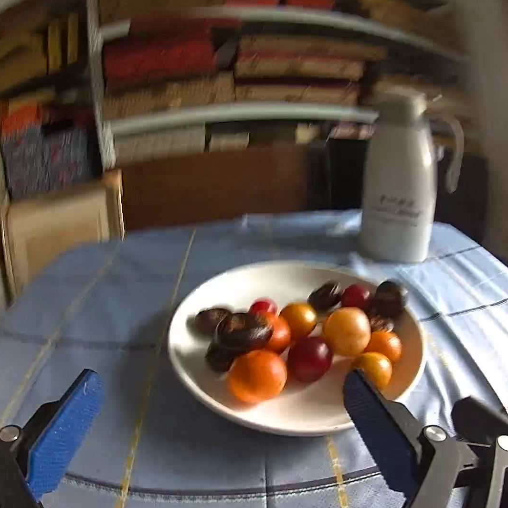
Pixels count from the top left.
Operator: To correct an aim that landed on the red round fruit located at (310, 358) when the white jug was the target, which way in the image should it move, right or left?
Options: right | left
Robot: right
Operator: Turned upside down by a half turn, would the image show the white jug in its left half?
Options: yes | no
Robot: yes
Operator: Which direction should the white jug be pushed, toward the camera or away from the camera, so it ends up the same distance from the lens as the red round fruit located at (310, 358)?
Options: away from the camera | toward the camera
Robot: toward the camera
